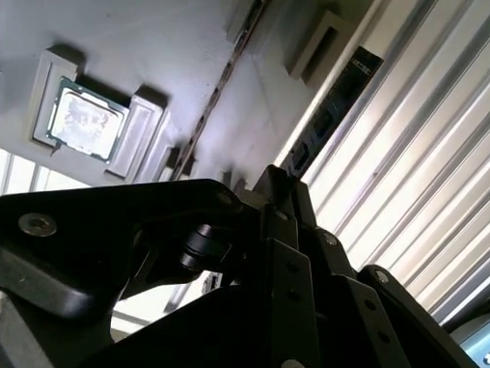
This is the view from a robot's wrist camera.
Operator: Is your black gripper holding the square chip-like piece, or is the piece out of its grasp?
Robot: Out of its grasp
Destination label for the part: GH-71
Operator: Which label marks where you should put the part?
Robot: The part should go to the place labelled GH-71.
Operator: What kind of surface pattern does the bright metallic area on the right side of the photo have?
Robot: It has a pattern of parallel ridges or grooves.
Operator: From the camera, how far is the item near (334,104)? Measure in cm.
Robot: Roughly 13.7 centimeters.
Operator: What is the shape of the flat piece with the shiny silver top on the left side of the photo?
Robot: It is roughly square and flat.
